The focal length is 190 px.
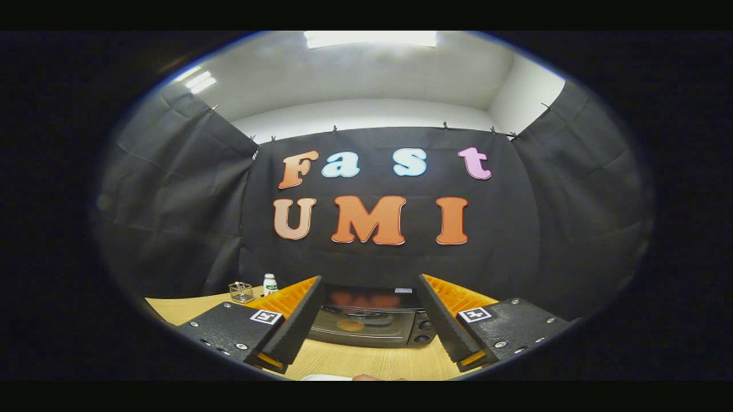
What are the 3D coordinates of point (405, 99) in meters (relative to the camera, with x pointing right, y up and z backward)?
(0.447, 1.772, -2.052)

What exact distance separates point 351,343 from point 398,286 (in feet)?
1.685

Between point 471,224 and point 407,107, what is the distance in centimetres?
197.9

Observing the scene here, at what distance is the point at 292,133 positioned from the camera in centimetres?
196.2

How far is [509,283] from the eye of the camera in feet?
2.300

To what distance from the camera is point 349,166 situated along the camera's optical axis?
100.5 cm

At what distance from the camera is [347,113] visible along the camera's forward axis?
2.002 metres

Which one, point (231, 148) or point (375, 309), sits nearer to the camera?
point (375, 309)

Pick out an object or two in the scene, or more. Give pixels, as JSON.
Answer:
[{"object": "pale wooden table", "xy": [355, 360]}, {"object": "bright light panel", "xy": [369, 38]}]

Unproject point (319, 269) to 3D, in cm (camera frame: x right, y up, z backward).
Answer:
(-26.9, -32.8, -89.0)

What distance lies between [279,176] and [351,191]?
0.509m

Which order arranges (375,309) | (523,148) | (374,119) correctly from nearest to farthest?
(375,309), (523,148), (374,119)

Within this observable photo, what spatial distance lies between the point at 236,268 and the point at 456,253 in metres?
1.266

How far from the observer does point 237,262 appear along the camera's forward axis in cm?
91.8

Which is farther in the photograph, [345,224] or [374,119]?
[374,119]

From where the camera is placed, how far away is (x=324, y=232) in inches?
36.69

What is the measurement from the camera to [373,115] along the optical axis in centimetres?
197.2

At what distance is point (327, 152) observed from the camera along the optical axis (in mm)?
1060
